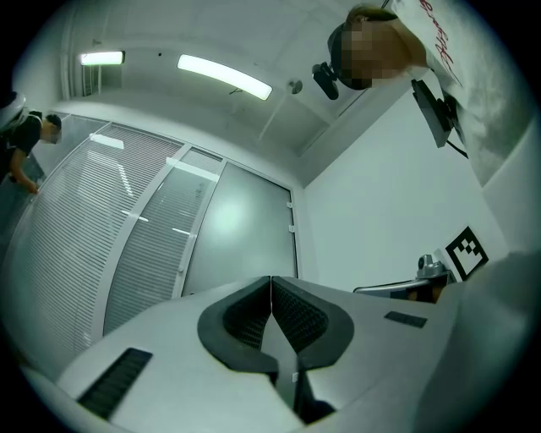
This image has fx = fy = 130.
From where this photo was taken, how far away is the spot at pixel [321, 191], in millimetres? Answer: 1489 mm
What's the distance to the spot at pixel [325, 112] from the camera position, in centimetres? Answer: 170.3 cm
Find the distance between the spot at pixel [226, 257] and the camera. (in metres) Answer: 0.837 m
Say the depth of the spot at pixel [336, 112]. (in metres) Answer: 1.711 m
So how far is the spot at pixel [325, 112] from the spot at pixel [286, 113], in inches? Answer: 26.9 in
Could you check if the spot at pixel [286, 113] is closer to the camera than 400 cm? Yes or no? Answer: yes
